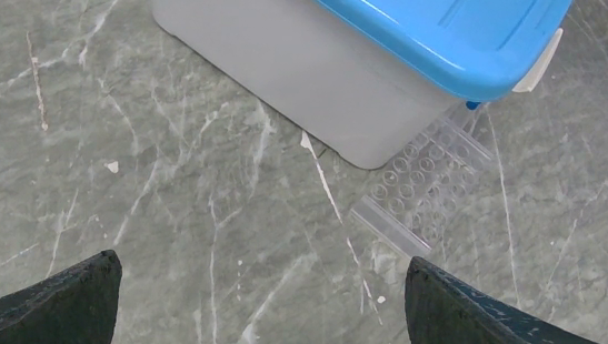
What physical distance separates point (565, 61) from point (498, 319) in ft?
2.022

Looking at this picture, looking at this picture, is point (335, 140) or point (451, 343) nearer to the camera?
point (451, 343)

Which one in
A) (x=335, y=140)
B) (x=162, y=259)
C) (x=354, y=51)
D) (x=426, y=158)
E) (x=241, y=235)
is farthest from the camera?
(x=426, y=158)

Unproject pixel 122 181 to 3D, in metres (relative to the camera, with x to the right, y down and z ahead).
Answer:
(-0.154, 0.008, 0.402)

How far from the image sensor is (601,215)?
52.6 centimetres

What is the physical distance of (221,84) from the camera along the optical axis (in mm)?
468

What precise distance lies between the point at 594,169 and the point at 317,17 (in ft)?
1.307

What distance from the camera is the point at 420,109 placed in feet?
1.154

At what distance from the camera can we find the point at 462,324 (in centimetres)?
10.0

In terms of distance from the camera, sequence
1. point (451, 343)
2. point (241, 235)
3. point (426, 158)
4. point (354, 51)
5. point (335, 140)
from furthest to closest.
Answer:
point (426, 158) → point (335, 140) → point (241, 235) → point (354, 51) → point (451, 343)

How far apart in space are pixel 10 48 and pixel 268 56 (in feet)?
0.776

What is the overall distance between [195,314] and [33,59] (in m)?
0.272

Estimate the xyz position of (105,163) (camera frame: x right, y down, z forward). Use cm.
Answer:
(-17.0, -0.7, 40.4)

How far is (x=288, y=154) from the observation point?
17.91 inches

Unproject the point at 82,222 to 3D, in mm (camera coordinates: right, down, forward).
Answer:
(-179, 41, 378)

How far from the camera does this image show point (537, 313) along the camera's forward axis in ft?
1.488

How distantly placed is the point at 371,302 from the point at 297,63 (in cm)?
21.1

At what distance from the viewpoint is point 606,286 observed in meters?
0.487

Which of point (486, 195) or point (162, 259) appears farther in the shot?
point (486, 195)

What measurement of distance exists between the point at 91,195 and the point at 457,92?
0.292 metres

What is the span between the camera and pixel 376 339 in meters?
0.402

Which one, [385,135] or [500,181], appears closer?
[385,135]

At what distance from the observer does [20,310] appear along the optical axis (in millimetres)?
92
